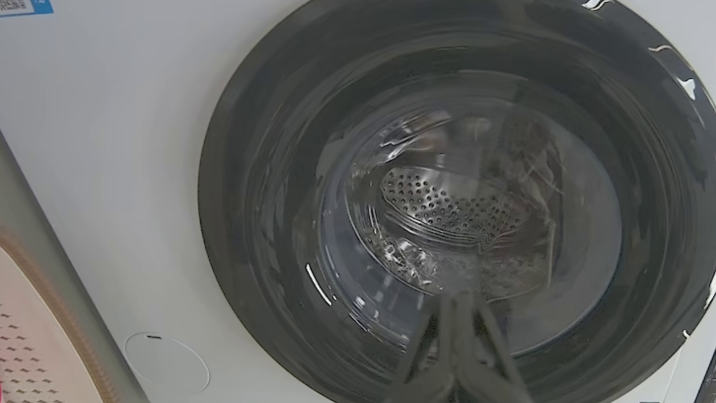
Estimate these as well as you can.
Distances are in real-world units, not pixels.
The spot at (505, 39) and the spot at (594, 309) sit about 28.0 cm from each other.
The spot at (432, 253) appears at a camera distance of 51.8 cm.
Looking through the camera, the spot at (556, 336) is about 47.3 cm away.
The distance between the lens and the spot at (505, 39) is 34.5 cm.
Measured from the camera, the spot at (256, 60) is 40.1 cm away.
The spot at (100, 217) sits 55.4 cm from the camera.
